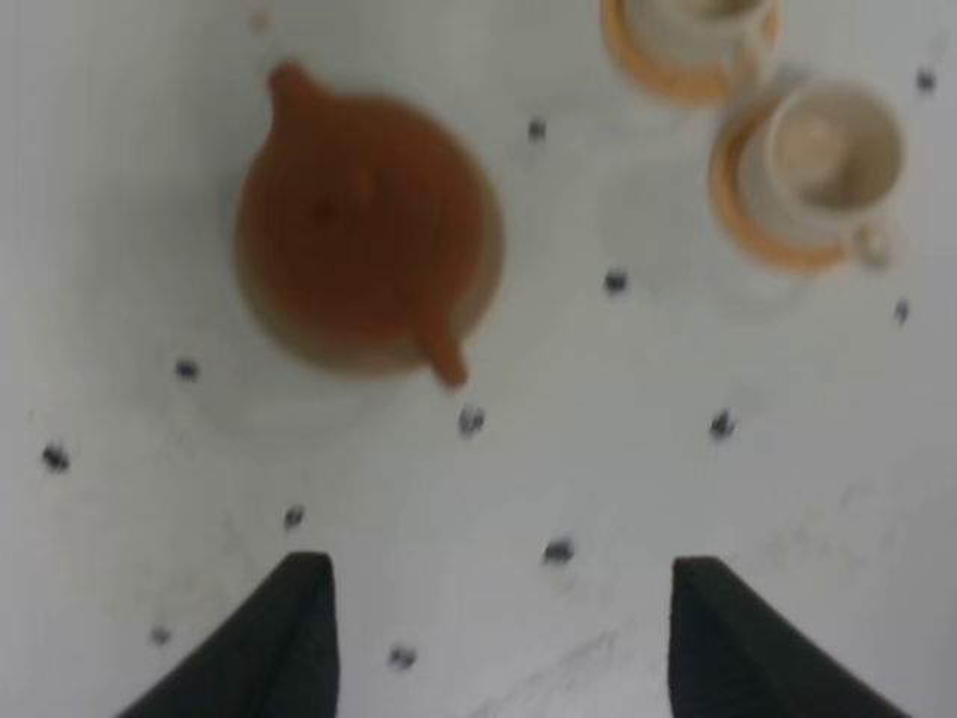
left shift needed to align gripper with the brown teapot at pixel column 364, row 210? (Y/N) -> Y
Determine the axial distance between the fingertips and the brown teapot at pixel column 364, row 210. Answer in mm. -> 193mm
